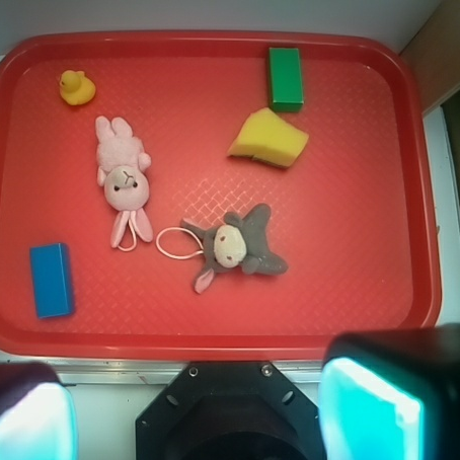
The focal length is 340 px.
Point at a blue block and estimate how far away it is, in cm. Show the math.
Pixel: (52, 280)
Opposite edges: (47, 244), (55, 316)
Size in pixels = sqrt((55 - 47)**2 + (316 - 244)**2) = 72 px
Actual size ~ 6.3 cm
Depth = focal length * actual size / size in pixels = 340 * 6.3 / 72 = 29.8 cm
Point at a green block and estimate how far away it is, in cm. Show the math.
Pixel: (285, 77)
Opposite edges: (269, 80), (302, 79)
Size in pixels = sqrt((302 - 269)**2 + (80 - 79)**2) = 33 px
Actual size ~ 3.2 cm
Depth = focal length * actual size / size in pixels = 340 * 3.2 / 33 = 33.0 cm
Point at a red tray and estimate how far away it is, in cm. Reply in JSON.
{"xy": [419, 203], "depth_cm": 29.8}
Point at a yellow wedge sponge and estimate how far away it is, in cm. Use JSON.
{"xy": [267, 139], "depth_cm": 28.9}
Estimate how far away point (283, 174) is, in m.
0.31
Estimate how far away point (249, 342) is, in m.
0.28
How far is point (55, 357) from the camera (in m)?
0.29
